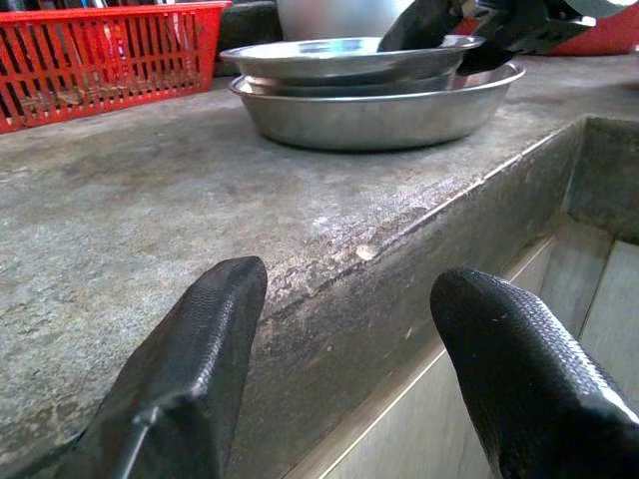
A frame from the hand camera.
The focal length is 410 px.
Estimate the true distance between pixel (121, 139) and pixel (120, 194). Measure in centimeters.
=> 11.6
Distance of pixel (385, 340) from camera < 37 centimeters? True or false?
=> True.
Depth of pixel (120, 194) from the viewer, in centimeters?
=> 19.8
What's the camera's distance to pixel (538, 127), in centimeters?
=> 24.9
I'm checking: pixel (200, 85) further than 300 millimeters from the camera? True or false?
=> True.
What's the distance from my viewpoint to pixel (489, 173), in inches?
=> 7.6
